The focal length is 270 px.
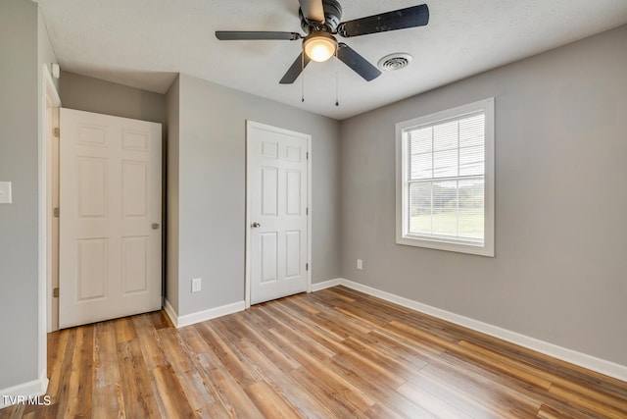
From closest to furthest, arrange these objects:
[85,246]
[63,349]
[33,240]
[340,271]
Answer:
[33,240] → [63,349] → [85,246] → [340,271]

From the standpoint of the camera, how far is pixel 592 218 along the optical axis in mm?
2033

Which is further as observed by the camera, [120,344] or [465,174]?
[465,174]

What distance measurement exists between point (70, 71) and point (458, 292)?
442 centimetres

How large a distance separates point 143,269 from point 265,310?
1404 millimetres

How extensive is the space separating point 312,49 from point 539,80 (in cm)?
198

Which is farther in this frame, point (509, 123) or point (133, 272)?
point (133, 272)

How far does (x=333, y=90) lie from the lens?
120 inches

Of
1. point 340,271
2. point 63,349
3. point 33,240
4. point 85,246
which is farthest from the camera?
point 340,271

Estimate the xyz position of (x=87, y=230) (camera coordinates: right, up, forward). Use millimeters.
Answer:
(-2215, -202, 2691)

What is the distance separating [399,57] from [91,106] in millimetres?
3036

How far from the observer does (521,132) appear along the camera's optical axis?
2369mm

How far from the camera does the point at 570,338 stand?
2125 mm

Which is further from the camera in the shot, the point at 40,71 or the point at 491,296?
the point at 491,296

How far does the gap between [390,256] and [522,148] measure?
1760 millimetres

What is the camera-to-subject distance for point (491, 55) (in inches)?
90.8

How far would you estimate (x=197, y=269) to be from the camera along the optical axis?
110 inches

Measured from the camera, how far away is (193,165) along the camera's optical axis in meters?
2.77

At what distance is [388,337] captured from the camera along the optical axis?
8.24 feet

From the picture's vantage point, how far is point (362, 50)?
228cm

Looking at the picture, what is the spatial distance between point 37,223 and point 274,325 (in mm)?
2004

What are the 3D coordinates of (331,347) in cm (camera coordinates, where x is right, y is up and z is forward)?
(15, -117, 232)

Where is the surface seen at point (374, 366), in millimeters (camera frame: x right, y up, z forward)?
(459, -1176, 2059)
